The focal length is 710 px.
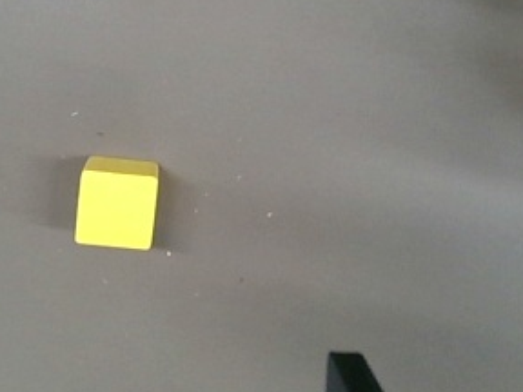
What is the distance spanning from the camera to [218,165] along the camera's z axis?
0.499 m

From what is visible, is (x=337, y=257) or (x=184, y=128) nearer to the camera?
(x=184, y=128)

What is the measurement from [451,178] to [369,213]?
0.205 feet

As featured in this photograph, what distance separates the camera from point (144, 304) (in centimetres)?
51.9

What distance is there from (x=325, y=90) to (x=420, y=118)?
70mm

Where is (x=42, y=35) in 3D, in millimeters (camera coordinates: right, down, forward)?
(-150, -110, 461)

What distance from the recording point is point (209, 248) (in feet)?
1.686

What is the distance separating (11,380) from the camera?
52.2cm

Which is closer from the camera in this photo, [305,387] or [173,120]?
[173,120]

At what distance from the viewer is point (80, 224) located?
45.2 centimetres

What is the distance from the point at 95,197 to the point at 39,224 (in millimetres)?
73

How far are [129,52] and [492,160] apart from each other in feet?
0.879

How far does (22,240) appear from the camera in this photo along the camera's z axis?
0.496 metres

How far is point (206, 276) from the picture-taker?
51.9 centimetres

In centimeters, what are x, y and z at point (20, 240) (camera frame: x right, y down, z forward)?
(-17.3, 3.3, 49.6)

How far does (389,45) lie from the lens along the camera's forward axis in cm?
49.2
